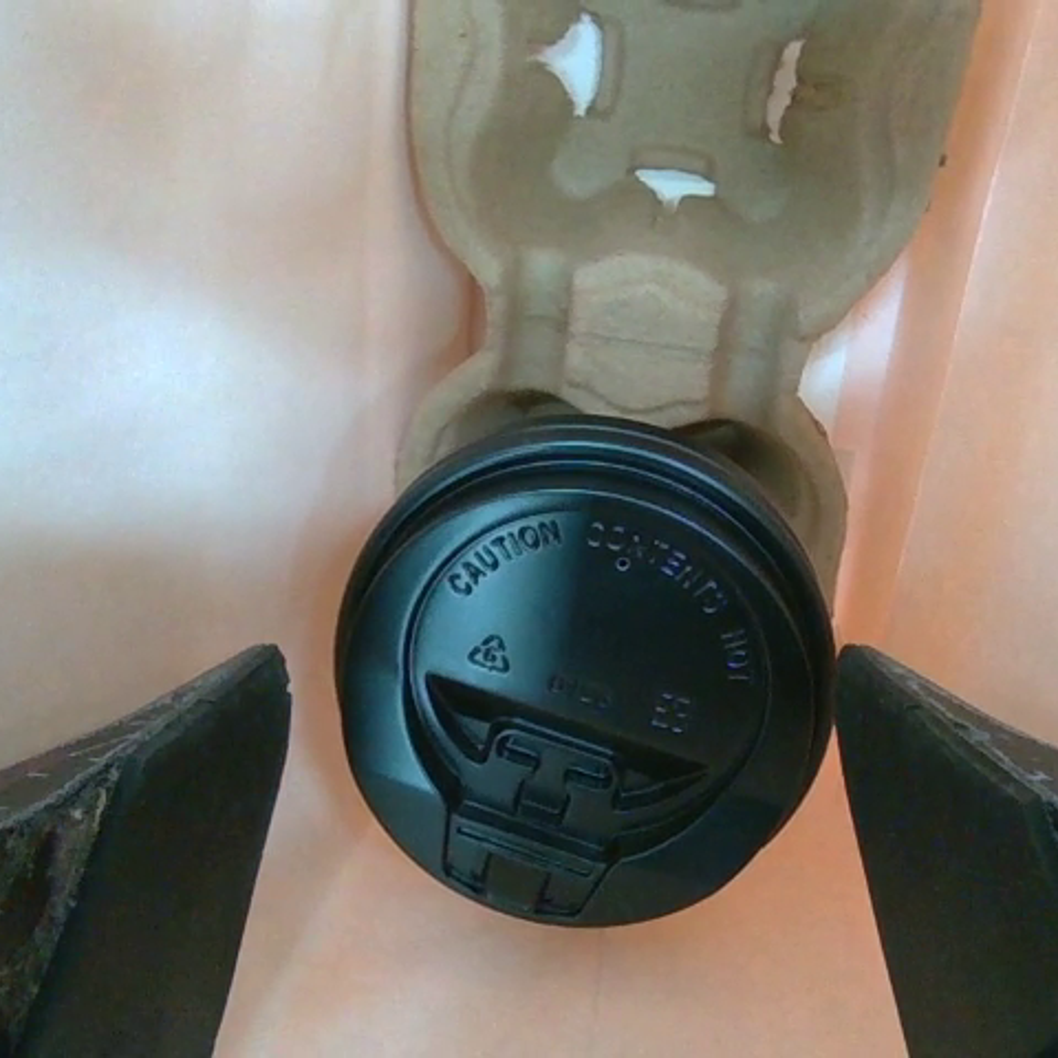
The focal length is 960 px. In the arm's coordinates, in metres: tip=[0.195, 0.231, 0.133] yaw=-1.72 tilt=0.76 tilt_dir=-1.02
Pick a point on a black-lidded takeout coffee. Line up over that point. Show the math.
Black-lidded takeout coffee: pixel (589, 662)
Going straight down, the gripper lands at: (558, 664)
Gap right in the image ~ 0.004 m
Gap up in the image ~ 0.000 m
Image right, in the arm's axes = (cos(yaw), sin(yaw)) = (cos(-1.72), sin(-1.72)) = (-0.149, -0.989)
Image up, in the arm's axes = (-sin(yaw), cos(yaw)) = (0.989, -0.149)
Move = gap right * image right + gap up * image up = 0.004 * (-0.149, -0.989) + 0.000 * (0.989, -0.149) = (-0.001, -0.004) m
Target = tip + move = (0.195, 0.231) + (-0.001, -0.004) = (0.194, 0.227) m
Length of the move = sqrt((-0.001)**2 + (-0.004)**2) = 0.004 m
Lined up before the move (within 0.02 m)? 0.004 < 0.02, so yes
